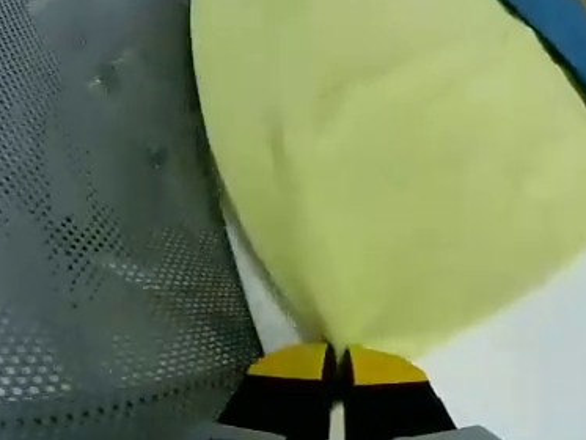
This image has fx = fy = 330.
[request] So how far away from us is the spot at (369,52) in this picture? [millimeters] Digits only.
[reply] 175
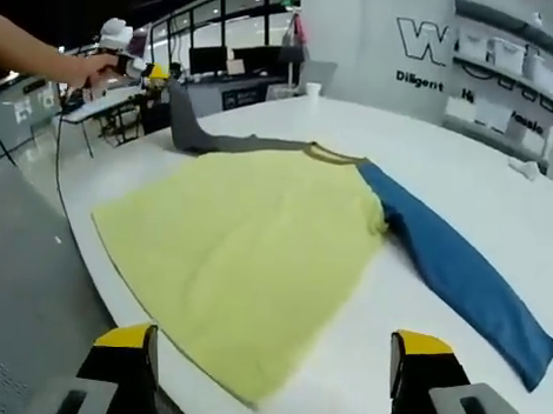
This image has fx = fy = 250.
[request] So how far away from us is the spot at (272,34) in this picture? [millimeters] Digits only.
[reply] 3237
